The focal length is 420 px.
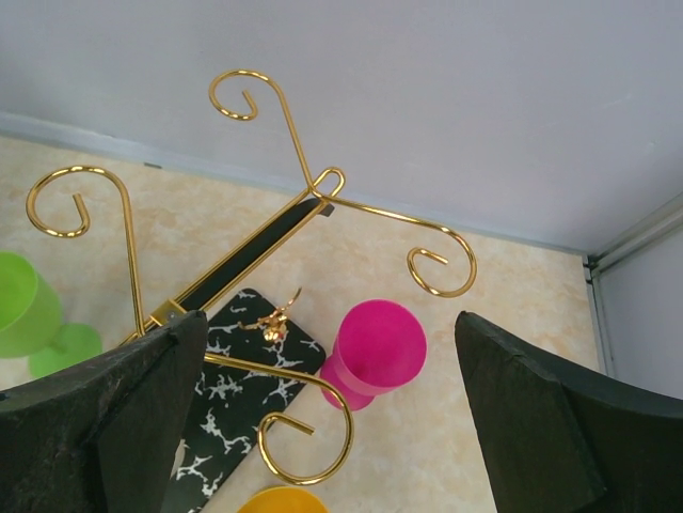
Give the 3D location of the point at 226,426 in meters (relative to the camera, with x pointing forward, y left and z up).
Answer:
(0.458, 0.126, -0.184)

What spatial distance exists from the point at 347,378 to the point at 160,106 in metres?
0.433

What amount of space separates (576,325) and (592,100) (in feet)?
1.062

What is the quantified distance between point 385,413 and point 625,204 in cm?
45.2

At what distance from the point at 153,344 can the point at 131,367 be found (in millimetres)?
13

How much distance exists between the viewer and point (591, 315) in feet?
2.067

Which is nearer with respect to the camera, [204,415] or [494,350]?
[494,350]

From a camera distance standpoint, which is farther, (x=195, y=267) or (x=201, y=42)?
(x=195, y=267)

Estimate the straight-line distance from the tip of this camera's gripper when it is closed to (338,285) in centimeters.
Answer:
43.0

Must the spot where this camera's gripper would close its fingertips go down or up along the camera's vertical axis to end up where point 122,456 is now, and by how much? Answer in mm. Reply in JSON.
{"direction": "down", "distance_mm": 23}

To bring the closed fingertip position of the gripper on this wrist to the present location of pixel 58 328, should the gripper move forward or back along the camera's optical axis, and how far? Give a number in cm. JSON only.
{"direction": "forward", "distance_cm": 23.4}

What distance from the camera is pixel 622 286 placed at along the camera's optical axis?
660 mm

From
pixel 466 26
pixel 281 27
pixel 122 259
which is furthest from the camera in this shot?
pixel 122 259

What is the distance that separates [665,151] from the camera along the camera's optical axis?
0.505 m

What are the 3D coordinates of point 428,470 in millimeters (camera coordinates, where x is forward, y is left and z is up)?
(491, -103, -249)

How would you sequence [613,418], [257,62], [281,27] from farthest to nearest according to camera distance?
[257,62]
[281,27]
[613,418]

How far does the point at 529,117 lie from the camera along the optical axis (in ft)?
1.605

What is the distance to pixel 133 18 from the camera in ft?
1.468

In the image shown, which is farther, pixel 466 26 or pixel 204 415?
pixel 204 415

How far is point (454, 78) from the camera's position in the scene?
45.9cm

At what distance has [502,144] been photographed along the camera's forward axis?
0.532 meters

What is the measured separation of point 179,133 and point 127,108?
0.072m

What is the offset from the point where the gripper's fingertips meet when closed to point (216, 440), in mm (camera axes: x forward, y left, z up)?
(301, 132, -175)

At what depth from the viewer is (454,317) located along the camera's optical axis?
588 mm

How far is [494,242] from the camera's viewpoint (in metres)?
0.660

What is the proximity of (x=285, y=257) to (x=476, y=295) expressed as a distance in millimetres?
282

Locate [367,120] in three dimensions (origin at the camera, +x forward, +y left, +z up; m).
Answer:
(0.527, -0.033, 0.176)
